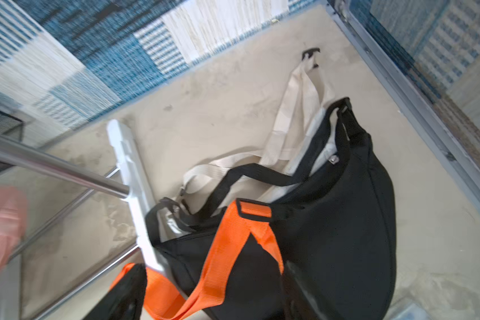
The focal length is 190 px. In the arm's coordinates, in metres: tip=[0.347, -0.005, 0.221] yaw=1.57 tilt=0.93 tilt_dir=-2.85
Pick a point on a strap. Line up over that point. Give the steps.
Strap: pixel (167, 306)
Spot straight below the gripper: (264, 266)
Gap right in the picture ≈ -0.133 m
Gap up in the picture ≈ -0.049 m
Picture right, in the arm's axes = (cos(yaw), sin(yaw)) = (cos(1.57), sin(1.57)) = (0.001, 1.000)
Picture up, in the arm's axes = (-sin(yaw), cos(yaw)) = (-1.000, 0.001)
Move = gap right × picture right + gap up × picture up = -0.133 × (0.001, 1.000) + (-0.049) × (-1.000, 0.001) = (0.049, -0.133) m
New position = tip + move = (0.347, -0.005) + (0.049, -0.133) = (0.396, -0.138) m
Distance to move = √(0.049² + (-0.133)²) = 0.142 m
Lined up already (within 0.02 m)? 0.142 ≥ 0.02, so no
